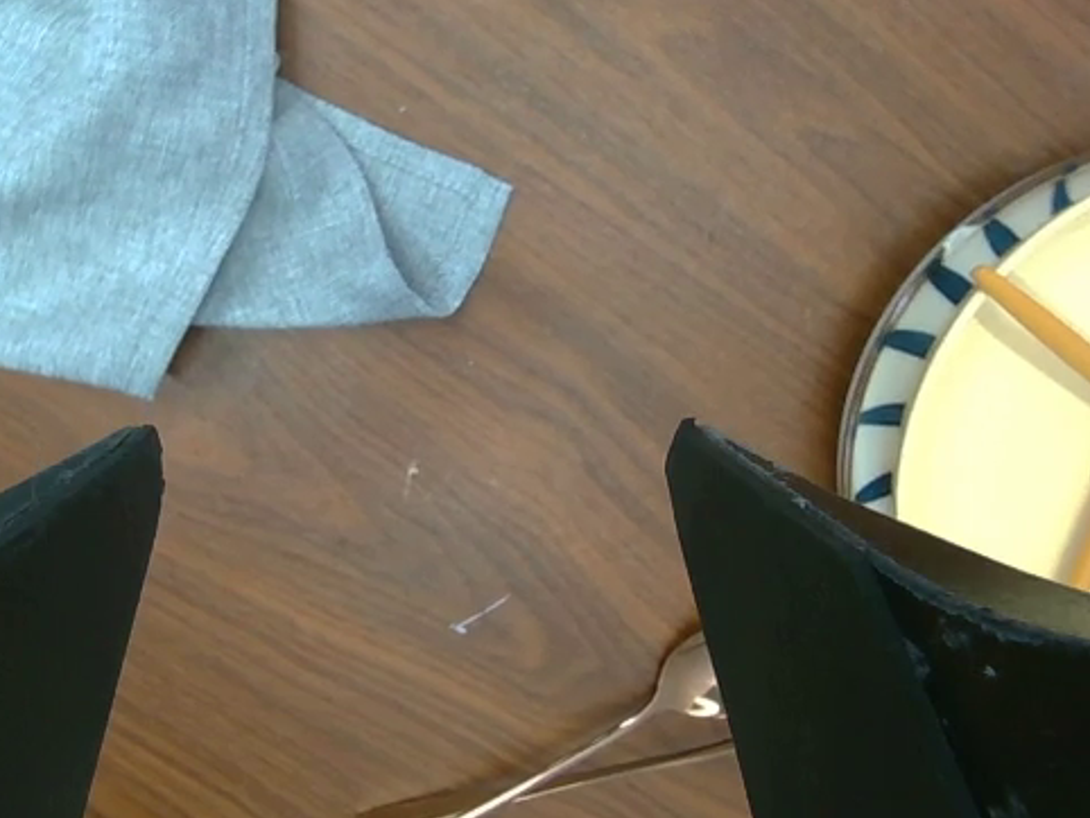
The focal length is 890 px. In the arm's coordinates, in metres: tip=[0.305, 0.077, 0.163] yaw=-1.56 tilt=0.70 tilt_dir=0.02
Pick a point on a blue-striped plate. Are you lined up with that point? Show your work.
Blue-striped plate: pixel (991, 389)
Where the gripper would land if lowered straight down: (419, 312)
Error right in the image ≈ 0.188 m
Error up in the image ≈ -0.023 m
Image right, in the arm's axes = (cos(yaw), sin(yaw)) = (cos(-1.56), sin(-1.56)) = (0.011, -1.000)
Image up, in the arm's axes = (-sin(yaw), cos(yaw)) = (1.000, 0.011)
Move = error right * image right + error up * image up = 0.188 * (0.011, -1.000) + (-0.023) * (1.000, 0.011) = (-0.021, -0.188) m
Goal = tip + move = (0.305, 0.077) + (-0.021, -0.188) = (0.284, -0.111) m
Length of the move = sqrt((-0.021)^2 + (-0.188)^2) = 0.189 m
Lined up (within 0.02 m)? 0.189 >= 0.02, so no
